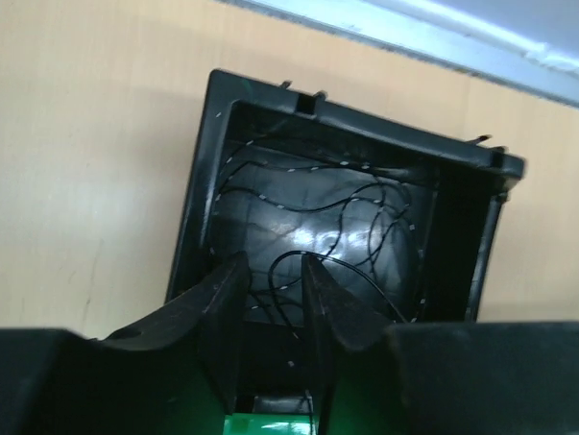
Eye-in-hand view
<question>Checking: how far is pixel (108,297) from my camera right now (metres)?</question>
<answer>0.194</answer>
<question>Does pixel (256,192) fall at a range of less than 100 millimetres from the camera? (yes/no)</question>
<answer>no</answer>
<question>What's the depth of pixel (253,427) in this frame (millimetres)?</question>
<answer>139</answer>
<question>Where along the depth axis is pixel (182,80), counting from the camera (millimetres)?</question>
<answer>197</answer>
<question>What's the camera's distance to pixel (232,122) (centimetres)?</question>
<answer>13.8</answer>
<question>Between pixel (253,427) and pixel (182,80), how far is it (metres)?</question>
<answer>0.167</answer>
